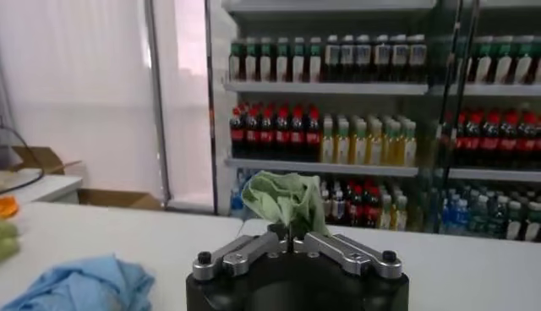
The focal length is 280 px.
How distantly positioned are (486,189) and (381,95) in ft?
2.244

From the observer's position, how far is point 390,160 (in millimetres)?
1272

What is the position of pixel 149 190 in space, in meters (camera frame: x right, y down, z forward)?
(-0.941, 0.237, 2.156)

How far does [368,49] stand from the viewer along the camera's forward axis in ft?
3.920

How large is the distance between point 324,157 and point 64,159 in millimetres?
2069

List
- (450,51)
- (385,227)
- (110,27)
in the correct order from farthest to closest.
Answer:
(110,27) → (385,227) → (450,51)

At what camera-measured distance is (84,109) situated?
2.043 meters

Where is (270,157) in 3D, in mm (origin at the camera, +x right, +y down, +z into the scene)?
(-2, -11, 1328)

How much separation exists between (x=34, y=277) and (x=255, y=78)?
1063 millimetres

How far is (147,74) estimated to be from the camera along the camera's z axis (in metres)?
1.919

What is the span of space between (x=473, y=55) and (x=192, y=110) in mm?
1608

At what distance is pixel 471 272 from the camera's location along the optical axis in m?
0.474

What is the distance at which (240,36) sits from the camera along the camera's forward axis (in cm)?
153.6

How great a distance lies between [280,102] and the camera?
60.37 inches

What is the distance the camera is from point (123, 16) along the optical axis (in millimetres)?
1839

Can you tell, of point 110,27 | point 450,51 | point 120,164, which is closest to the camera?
point 450,51

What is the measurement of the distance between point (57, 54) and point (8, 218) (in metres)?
1.846

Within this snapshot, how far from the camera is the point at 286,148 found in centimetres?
132.7

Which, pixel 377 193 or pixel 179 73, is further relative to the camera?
pixel 179 73

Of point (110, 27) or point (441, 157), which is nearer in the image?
point (441, 157)

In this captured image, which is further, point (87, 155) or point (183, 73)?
point (87, 155)

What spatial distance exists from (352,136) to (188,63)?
4.041ft

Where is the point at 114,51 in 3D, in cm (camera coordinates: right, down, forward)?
(-107.6, -74.4, 190.7)
